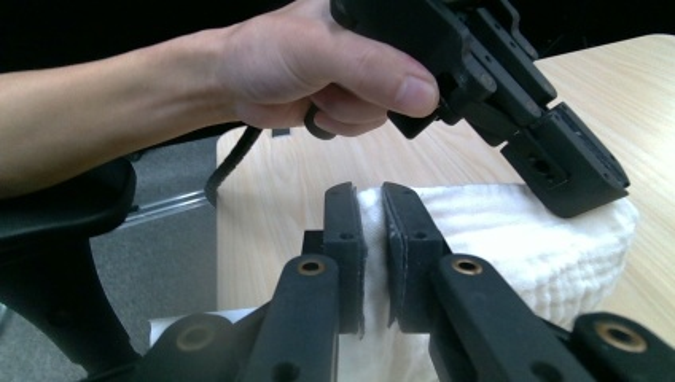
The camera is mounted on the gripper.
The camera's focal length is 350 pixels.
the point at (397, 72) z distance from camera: 13 cm
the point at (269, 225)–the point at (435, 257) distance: 23 cm
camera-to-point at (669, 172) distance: 28 cm
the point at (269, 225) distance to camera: 29 cm
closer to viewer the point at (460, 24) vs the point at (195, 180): The point at (460, 24)
